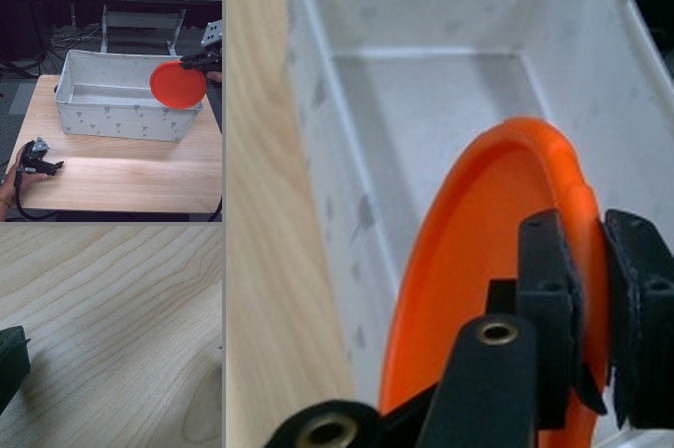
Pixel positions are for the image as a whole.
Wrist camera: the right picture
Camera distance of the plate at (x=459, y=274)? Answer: roughly 220 mm
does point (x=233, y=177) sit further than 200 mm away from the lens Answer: yes
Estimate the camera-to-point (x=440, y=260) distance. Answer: roughly 232 mm
